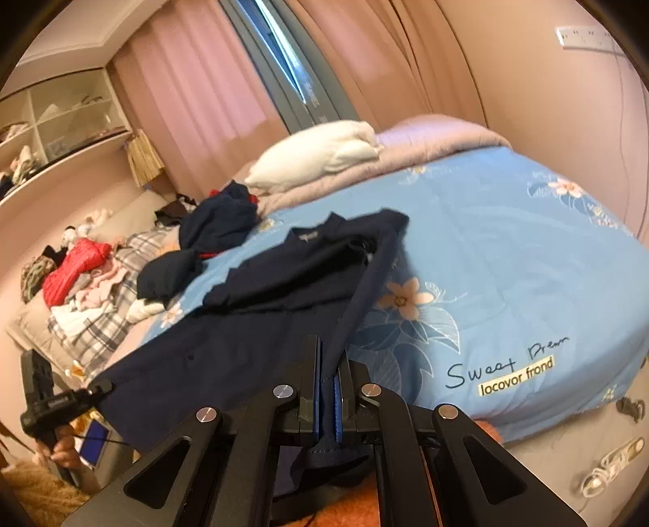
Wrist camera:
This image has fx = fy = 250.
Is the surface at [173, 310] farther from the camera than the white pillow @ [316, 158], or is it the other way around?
the white pillow @ [316, 158]
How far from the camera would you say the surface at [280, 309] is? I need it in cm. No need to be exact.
38cm
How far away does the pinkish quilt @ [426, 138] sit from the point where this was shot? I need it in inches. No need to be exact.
31in
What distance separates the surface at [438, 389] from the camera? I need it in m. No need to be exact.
0.24m
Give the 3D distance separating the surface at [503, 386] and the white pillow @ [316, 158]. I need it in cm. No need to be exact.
88cm
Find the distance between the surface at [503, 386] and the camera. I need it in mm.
206mm
